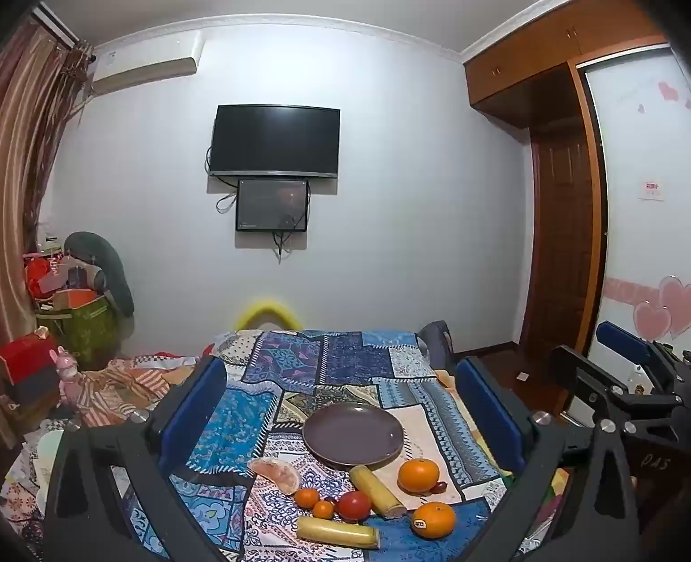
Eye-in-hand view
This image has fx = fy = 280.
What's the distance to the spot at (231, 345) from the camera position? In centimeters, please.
about 74.5 cm
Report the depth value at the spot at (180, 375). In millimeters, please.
about 788 mm
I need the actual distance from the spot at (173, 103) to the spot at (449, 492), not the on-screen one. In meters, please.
about 2.088 m
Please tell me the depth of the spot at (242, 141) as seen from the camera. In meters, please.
about 1.306 m
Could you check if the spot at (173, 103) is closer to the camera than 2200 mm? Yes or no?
yes
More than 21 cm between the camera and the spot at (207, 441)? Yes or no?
yes
